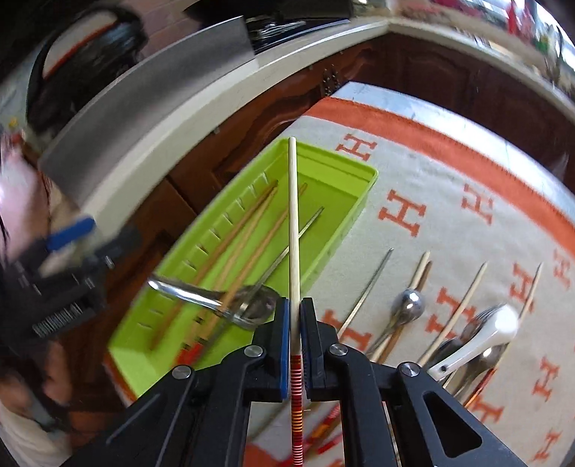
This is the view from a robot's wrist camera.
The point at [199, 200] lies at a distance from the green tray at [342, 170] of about 21.9 centimeters.
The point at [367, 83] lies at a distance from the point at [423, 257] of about 65.2 centimeters.
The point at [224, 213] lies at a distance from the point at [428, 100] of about 84.4 centimeters.
